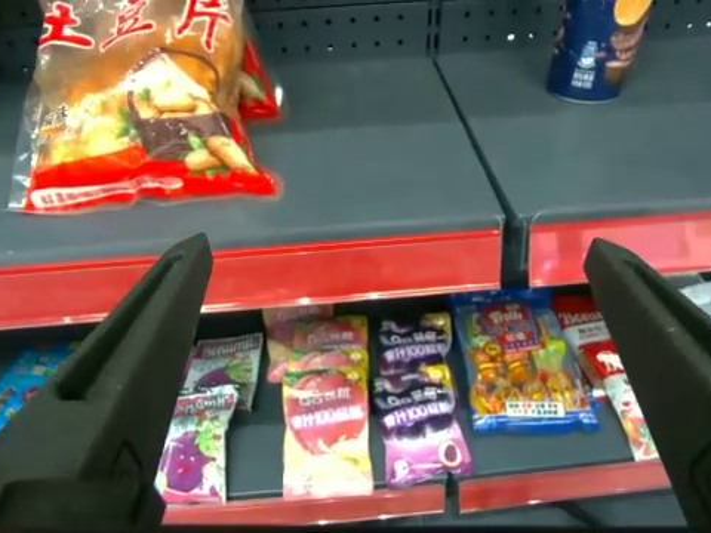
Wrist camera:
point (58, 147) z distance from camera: 14 inches
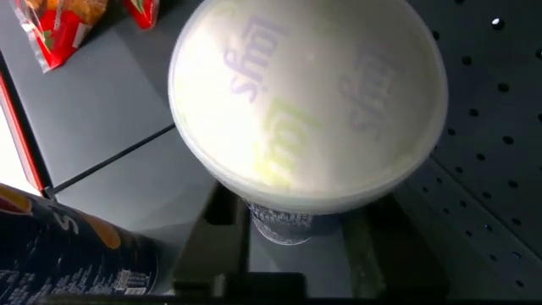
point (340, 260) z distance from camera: 10 inches
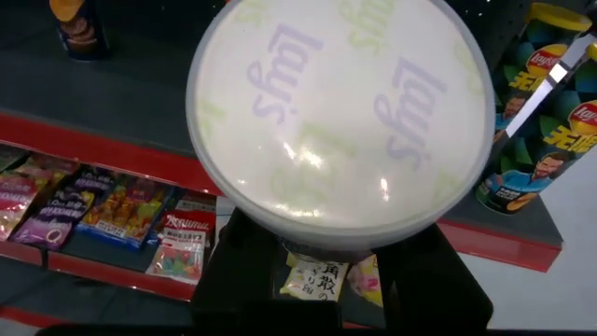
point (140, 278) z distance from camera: 28 inches
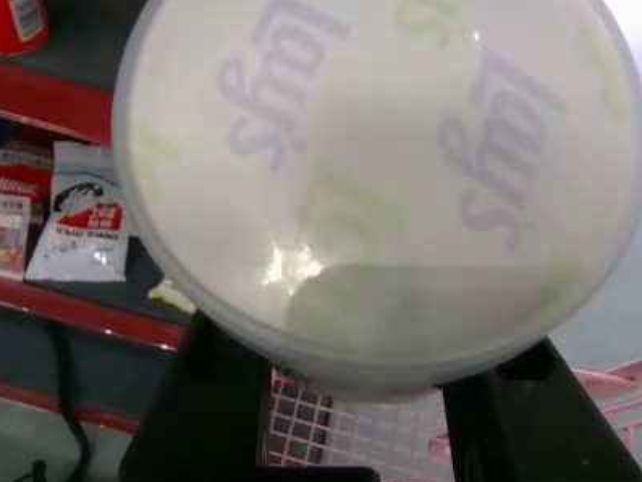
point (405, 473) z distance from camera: 44 inches
